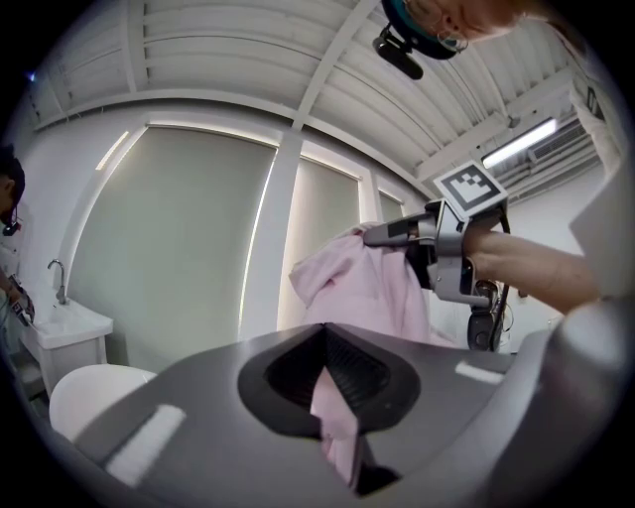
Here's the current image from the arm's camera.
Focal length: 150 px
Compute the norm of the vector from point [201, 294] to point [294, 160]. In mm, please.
roughly 1206 mm
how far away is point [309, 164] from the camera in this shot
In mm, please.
roughly 1371 mm
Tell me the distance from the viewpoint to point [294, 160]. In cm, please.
roughly 114.4 cm
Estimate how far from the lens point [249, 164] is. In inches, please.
roughly 42.7 in
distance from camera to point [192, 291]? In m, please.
roughly 0.708 m
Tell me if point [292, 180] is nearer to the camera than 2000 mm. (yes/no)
yes
